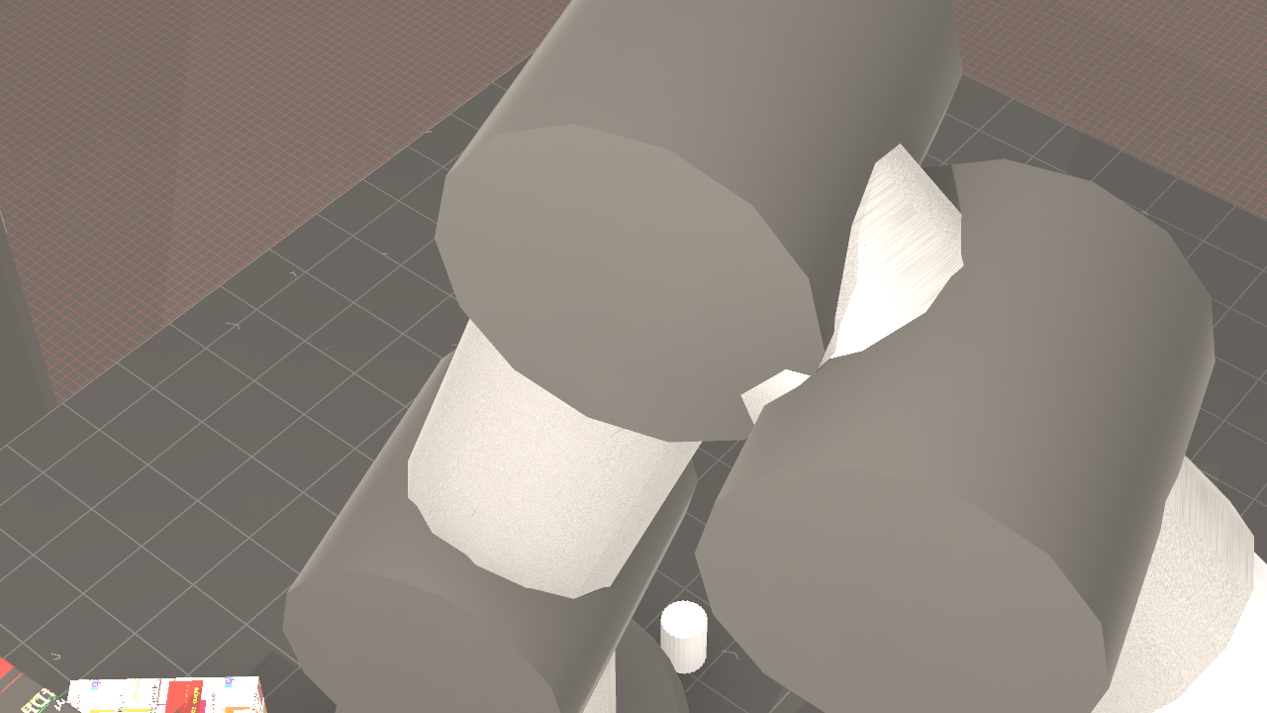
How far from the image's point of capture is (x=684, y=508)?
734 mm

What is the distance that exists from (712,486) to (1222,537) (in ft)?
1.295

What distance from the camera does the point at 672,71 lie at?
0.493 metres

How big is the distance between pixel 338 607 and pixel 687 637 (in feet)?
0.647

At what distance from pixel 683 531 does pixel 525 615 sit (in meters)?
0.250

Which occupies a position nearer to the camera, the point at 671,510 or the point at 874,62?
the point at 874,62

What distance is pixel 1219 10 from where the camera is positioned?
247.7 centimetres

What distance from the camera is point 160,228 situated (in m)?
2.237

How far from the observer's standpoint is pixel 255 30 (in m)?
2.461

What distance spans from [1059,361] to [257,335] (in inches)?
21.72

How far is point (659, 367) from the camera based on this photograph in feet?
1.732

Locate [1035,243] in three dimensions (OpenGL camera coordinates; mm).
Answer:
(98, 27, -517)

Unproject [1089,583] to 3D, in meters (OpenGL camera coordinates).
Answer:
(0.101, -0.050, -0.473)

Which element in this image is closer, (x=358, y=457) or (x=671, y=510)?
(x=671, y=510)

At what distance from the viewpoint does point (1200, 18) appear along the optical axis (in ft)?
8.094

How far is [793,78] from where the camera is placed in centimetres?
50.2

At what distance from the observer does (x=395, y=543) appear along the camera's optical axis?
65.7cm

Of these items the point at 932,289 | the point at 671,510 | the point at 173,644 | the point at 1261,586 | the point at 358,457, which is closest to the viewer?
the point at 932,289

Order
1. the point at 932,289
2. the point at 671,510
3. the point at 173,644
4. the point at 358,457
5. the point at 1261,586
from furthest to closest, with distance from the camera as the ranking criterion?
the point at 358,457, the point at 173,644, the point at 671,510, the point at 1261,586, the point at 932,289

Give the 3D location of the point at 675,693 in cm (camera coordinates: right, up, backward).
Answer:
(1.6, -12.6, -80.0)

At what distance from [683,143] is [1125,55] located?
204.1 centimetres

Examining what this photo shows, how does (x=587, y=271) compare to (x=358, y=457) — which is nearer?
(x=587, y=271)

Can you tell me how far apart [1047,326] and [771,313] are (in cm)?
6.5
